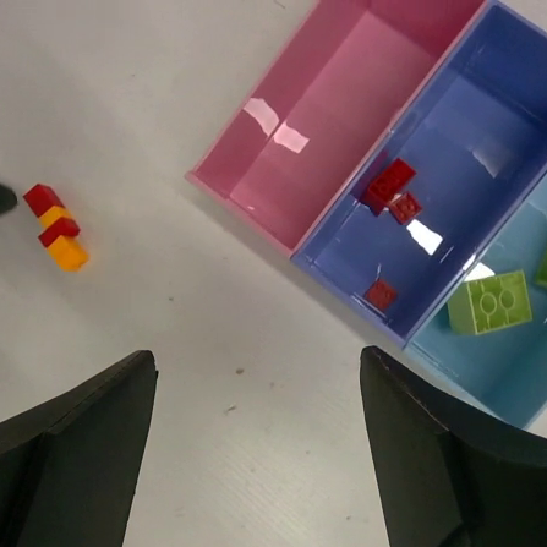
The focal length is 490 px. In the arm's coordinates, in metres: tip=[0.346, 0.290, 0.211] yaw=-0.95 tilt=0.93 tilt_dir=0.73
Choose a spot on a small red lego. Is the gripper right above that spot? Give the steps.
Small red lego: pixel (382, 294)
Going straight down, the gripper lands at: (307, 337)
Gap right in the picture: about 0.050 m
Gap up in the picture: about 0.028 m
Picture right, in the arm's axes = (cos(yaw), sin(yaw)) = (cos(-0.95), sin(-0.95)) = (0.582, -0.813)
Picture up, in the arm's axes = (-sin(yaw), cos(yaw)) = (0.813, 0.582)
Move = gap right * picture right + gap up * picture up = 0.050 * (0.582, -0.813) + 0.028 * (0.813, 0.582) = (0.052, -0.024) m
New position = tip + move = (0.346, 0.290) + (0.052, -0.024) = (0.398, 0.266) m
Length of the move = sqrt(0.052^2 + (-0.024)^2) = 0.057 m
Lined up (within 0.02 m)? 0.057 >= 0.02, so no
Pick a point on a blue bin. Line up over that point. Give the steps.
Blue bin: pixel (512, 97)
Going straight down, the gripper lands at: (307, 337)
Gap right in the picture: about 0.132 m
Gap up in the picture: about 0.148 m
Picture right, in the arm's axes = (cos(yaw), sin(yaw)) = (cos(-0.95), sin(-0.95)) = (0.582, -0.813)
Picture up, in the arm's axes = (-sin(yaw), cos(yaw)) = (0.813, 0.582)
Move = gap right * picture right + gap up * picture up = 0.132 * (0.582, -0.813) + 0.148 * (0.813, 0.582) = (0.197, -0.021) m
New position = tip + move = (0.346, 0.290) + (0.197, -0.021) = (0.543, 0.269) m
Length of the move = sqrt(0.197^2 + (-0.021)^2) = 0.198 m
Lined up before the move (within 0.02 m)? 0.198 >= 0.02, so no
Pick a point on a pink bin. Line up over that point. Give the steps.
Pink bin: pixel (360, 58)
Going straight down, the gripper lands at: (307, 337)
Gap right in the picture: about 0.040 m
Gap up in the picture: about 0.183 m
Picture right, in the arm's axes = (cos(yaw), sin(yaw)) = (cos(-0.95), sin(-0.95)) = (0.582, -0.813)
Picture up, in the arm's axes = (-sin(yaw), cos(yaw)) = (0.813, 0.582)
Move = gap right * picture right + gap up * picture up = 0.040 * (0.582, -0.813) + 0.183 * (0.813, 0.582) = (0.172, 0.074) m
New position = tip + move = (0.346, 0.290) + (0.172, 0.074) = (0.518, 0.364) m
Length of the move = sqrt(0.172^2 + 0.074^2) = 0.187 m
Lined up before the move (within 0.02 m)? 0.187 >= 0.02, so no
